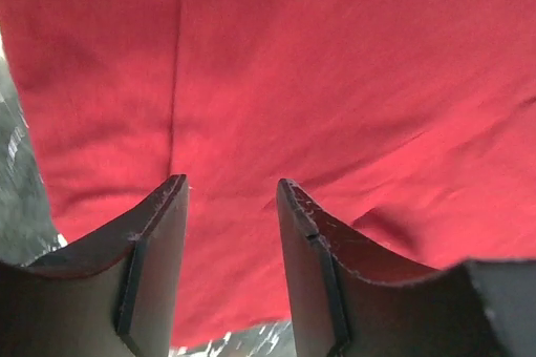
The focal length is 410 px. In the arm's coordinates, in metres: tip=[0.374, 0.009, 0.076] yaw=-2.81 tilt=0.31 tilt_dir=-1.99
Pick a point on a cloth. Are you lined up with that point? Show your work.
Cloth: at (356, 38)
Where the gripper would land: (207, 98)
Error right in the picture ~ 0.069 m
Error up in the picture ~ 0.028 m
Picture right, in the arm's axes = (cos(yaw), sin(yaw)) = (cos(-2.81), sin(-2.81)) = (-0.946, -0.326)
Picture up, in the arm's axes = (-sin(yaw), cos(yaw)) = (0.326, -0.946)
Move = error right * picture right + error up * picture up = 0.069 * (-0.946, -0.326) + 0.028 * (0.326, -0.946) = (-0.056, -0.049) m
New position = tip + move = (0.374, 0.009) + (-0.056, -0.049) = (0.318, -0.040) m
Length of the move = sqrt((-0.056)**2 + (-0.049)**2) = 0.074 m
Lined up (within 0.02 m)? 0.074 >= 0.02, so no
